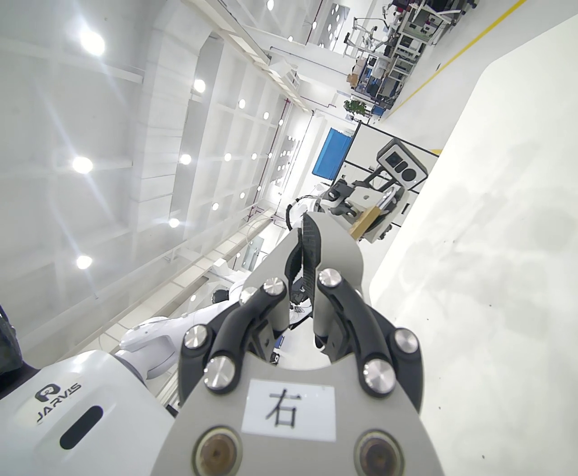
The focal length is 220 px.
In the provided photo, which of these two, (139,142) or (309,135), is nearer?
(139,142)

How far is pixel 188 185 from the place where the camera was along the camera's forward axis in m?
4.231

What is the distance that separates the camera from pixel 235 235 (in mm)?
6422

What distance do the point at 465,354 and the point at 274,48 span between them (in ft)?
20.529

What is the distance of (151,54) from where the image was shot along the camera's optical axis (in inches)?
101.62

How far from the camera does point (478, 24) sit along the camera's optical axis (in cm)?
236.8

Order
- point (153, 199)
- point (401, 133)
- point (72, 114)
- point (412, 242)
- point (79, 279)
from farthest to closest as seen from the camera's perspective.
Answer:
point (401, 133) → point (153, 199) → point (79, 279) → point (72, 114) → point (412, 242)

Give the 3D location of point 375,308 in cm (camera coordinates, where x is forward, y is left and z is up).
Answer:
(54.6, -20.8, -20.9)

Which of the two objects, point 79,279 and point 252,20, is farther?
point 252,20

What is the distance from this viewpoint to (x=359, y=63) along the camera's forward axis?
17.530ft

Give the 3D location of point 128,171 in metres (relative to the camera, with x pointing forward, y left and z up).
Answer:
(3.010, 2.448, 0.818)

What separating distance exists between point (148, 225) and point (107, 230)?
0.689 meters

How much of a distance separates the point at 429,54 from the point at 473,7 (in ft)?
5.771

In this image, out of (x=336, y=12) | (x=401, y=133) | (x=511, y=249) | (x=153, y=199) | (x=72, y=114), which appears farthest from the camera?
(x=336, y=12)

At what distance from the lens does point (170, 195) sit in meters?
3.867

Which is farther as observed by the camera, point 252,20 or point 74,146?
point 252,20

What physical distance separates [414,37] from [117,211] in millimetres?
6602

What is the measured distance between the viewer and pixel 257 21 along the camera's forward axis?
3.989m

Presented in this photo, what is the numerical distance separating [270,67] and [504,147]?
5581 mm

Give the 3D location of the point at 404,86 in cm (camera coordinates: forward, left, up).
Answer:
(541.9, -285.1, 362.4)

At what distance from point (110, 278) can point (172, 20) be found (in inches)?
155.23

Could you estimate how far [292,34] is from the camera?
521.1 centimetres

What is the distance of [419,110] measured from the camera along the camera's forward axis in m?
3.622
